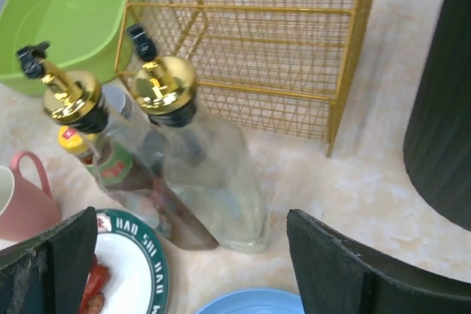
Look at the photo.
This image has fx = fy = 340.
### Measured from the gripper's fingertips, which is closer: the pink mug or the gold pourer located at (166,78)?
The gold pourer

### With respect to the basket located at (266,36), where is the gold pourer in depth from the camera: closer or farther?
Closer

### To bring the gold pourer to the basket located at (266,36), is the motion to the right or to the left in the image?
Right

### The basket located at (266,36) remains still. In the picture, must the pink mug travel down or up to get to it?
Up

